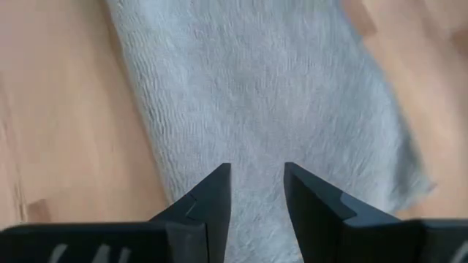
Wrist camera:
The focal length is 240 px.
Input: How much left-right adjustment before the fingers are lined up with the grey towel located at column 264, row 92? Give it in inches.
Output: 0.3 inches to the right to line up with the grey towel located at column 264, row 92.
Input: up or down, end-effector frame, gripper line to the grey towel located at column 264, row 92, how far
Give it in inches.
Output: Target offset 1.0 inches up.
Input: If the hand keeps moving straight where it points, how far until the fingertips are level with the grey towel located at column 264, row 92? Give it in inches.
Output: About 2.5 inches along the axis.
